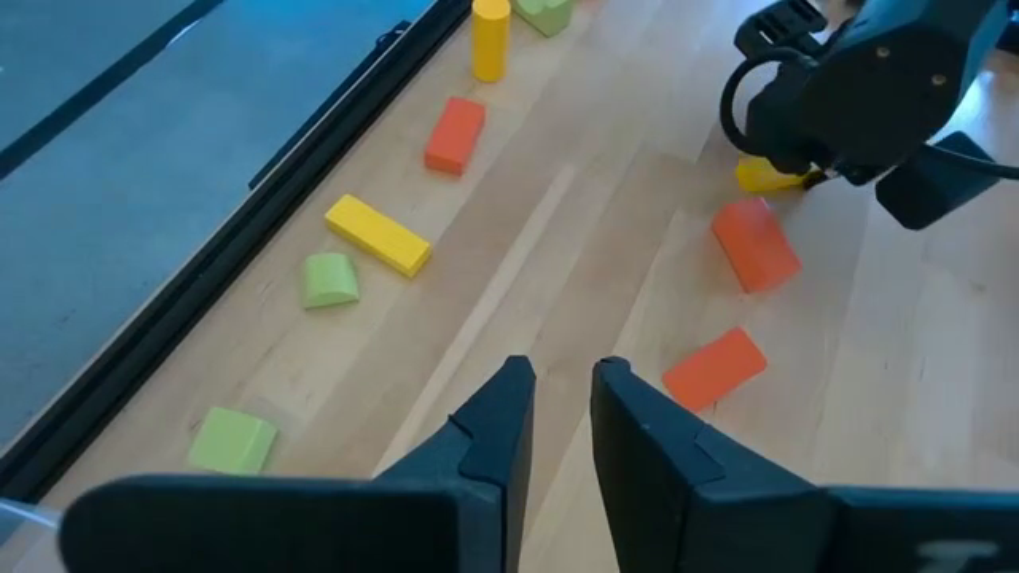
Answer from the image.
Q1. Would the yellow block @ (355, 222) survive a crop that discards the left half of the image?
A1. no

Q2. Sweeping sideways from the photo's centre, which direction gets you to the edge without ever passing the light green block @ (330, 276), right or left?
A2. right

